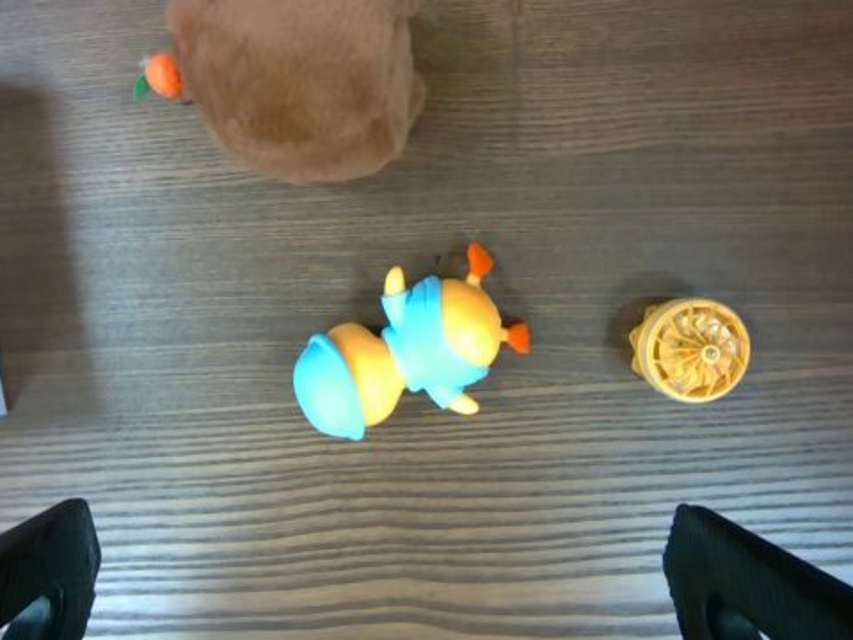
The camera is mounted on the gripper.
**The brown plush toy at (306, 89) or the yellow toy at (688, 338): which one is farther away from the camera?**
yellow toy

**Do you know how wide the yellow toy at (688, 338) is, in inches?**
2.1

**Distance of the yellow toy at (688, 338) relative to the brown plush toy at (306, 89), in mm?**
209

